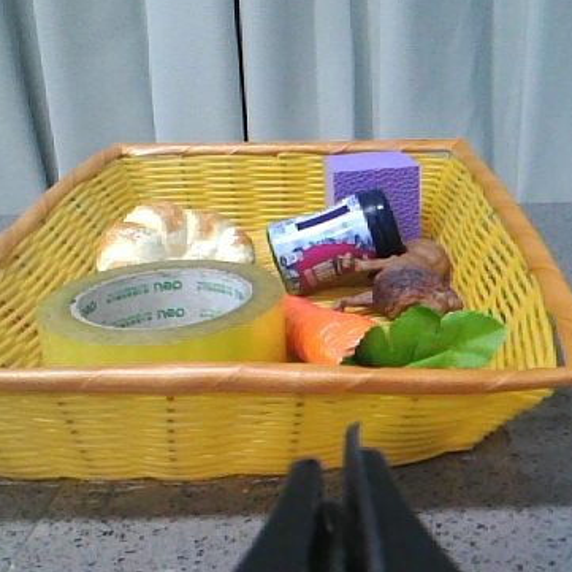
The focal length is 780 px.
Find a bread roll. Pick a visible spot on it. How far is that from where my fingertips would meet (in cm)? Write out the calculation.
Where the fingertips would meet: pixel (344, 516), depth ≈ 11.7 cm
Bread roll: pixel (171, 235), depth ≈ 49.5 cm
Ahead = object depth − fingertip depth = 49.5 − 11.7 = 37.8 cm
Right of the fingertips ≈ -10.0 cm
Down from the fingertips ≈ -7.4 cm
Distance = √(ahead² + right² + down²) = √(37.8² + (-10.0)² + (-7.4)²) = 39.8 cm
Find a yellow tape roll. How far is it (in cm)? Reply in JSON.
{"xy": [163, 314], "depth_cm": 40.0}
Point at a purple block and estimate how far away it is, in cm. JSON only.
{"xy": [373, 186], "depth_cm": 52.3}
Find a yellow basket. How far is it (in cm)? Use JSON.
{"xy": [221, 415], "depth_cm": 28.6}
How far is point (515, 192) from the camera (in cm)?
75.8
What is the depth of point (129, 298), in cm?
38.9
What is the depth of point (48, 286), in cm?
45.0
